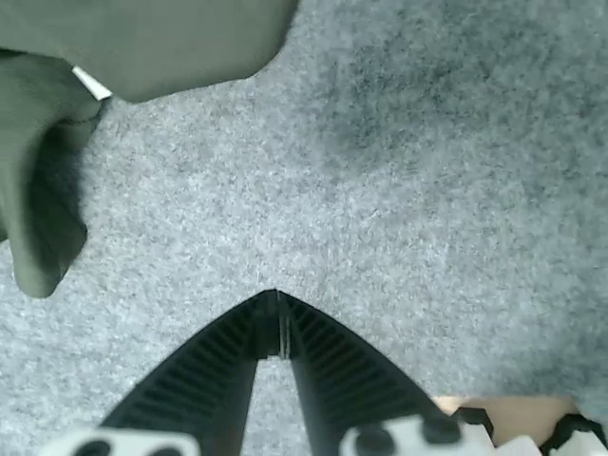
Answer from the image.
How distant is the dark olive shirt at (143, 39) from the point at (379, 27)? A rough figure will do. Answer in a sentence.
The 3D distance between the point at (379, 27) and the dark olive shirt at (143, 39) comes to 85 mm.
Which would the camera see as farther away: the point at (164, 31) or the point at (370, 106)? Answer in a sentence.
In this photo, of the point at (164, 31) and the point at (370, 106), the more distant one is the point at (370, 106).
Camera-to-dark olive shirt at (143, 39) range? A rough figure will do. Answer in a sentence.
The dark olive shirt at (143, 39) is at a depth of 142 mm.
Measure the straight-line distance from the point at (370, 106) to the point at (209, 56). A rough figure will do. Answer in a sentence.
The point at (370, 106) and the point at (209, 56) sit about 64 mm from each other.
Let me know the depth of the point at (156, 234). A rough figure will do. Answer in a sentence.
The range from the camera to the point at (156, 234) is 194 mm.
